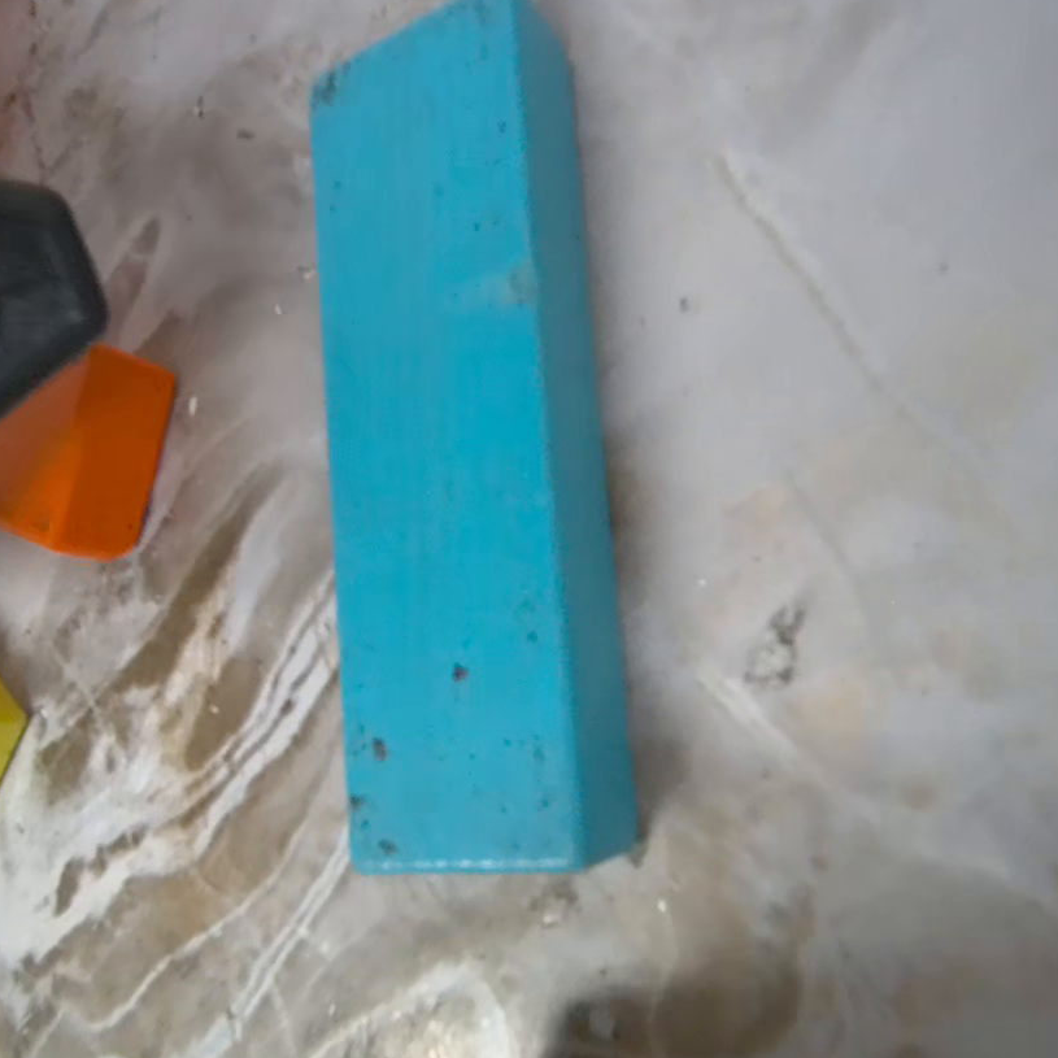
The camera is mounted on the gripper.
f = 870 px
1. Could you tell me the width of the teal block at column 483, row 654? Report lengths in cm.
approximately 3.0cm
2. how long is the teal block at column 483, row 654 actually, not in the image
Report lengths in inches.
approximately 3.4in
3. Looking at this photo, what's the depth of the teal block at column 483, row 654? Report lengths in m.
approximately 0.089m
